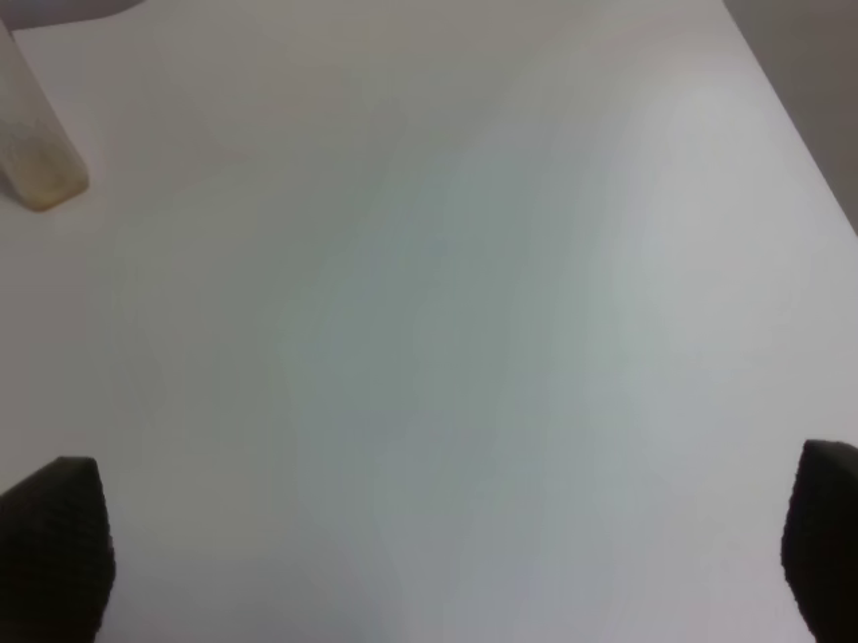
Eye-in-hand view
In the pointing direction, the distance still to close between the jaws and the bottle seen at x=34, y=134 is thirty-nine centimetres.
To reach the bottle seen at x=34, y=134, the hand has to go left.
